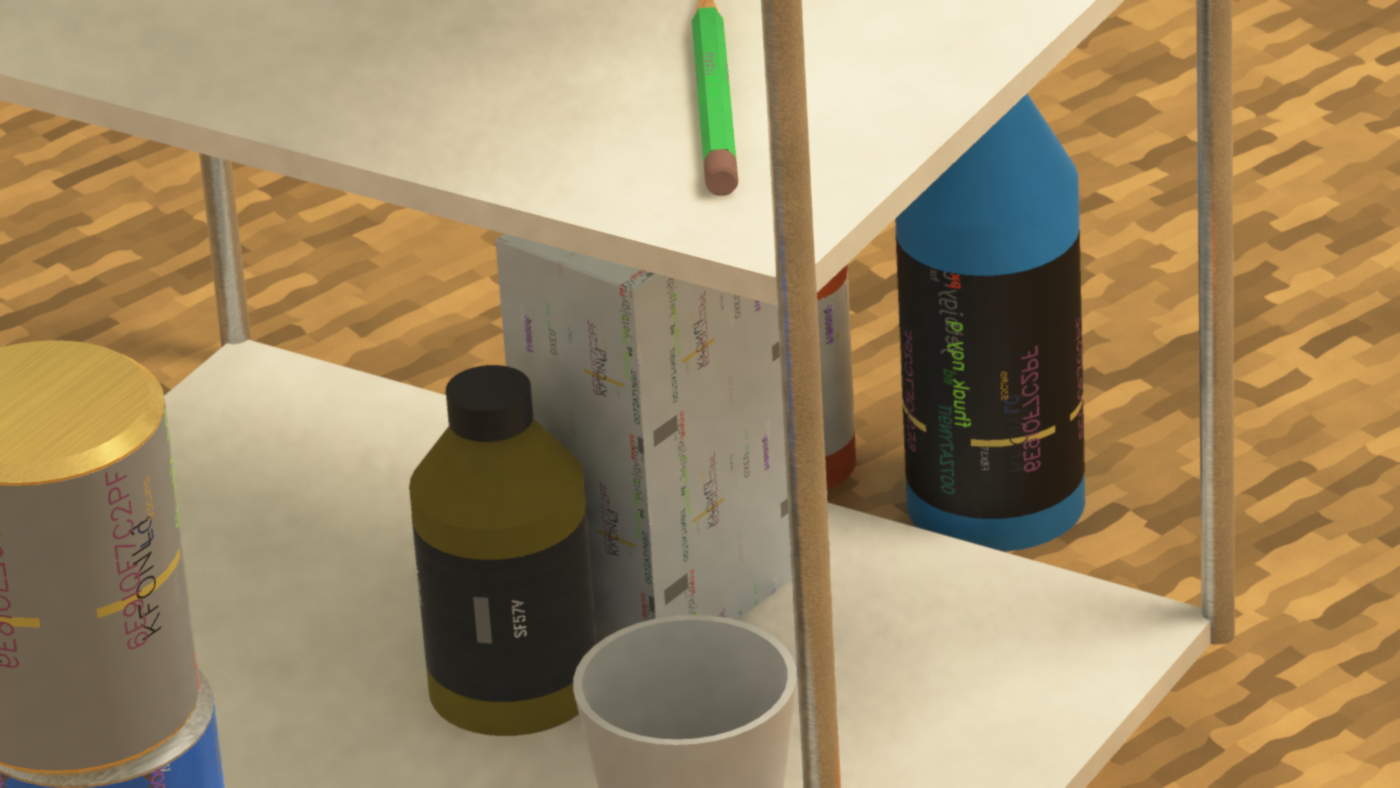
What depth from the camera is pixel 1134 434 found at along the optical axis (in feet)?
7.31

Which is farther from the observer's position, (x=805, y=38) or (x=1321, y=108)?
(x=1321, y=108)

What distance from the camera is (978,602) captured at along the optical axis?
212.0 cm

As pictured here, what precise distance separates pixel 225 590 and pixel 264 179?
12.66 inches

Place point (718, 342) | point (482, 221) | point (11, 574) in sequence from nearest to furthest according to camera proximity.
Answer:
point (11, 574) < point (482, 221) < point (718, 342)

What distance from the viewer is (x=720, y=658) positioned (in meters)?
1.98

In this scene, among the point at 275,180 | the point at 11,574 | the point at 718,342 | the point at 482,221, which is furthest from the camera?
the point at 275,180

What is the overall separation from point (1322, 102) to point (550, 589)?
0.54 metres

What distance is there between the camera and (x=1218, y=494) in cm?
207.2

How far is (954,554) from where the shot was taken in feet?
7.04

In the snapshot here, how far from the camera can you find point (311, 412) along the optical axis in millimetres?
2254

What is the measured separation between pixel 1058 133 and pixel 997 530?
1.030 feet

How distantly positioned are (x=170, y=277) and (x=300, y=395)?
0.417 feet

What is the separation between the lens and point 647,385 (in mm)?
2025

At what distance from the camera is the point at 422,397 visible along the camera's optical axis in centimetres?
225.9

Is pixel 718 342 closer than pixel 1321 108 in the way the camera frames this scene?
Yes

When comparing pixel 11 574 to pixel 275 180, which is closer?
pixel 11 574

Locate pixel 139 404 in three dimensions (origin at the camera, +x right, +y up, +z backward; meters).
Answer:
(-0.161, -0.003, -1.664)

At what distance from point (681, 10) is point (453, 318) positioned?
0.45m

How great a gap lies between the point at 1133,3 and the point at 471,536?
0.61m

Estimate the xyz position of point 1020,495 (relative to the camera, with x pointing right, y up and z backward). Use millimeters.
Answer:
(119, -38, -2153)

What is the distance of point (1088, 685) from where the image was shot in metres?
2.07

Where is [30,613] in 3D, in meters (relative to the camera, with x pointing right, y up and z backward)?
(-0.193, -0.063, -1.664)
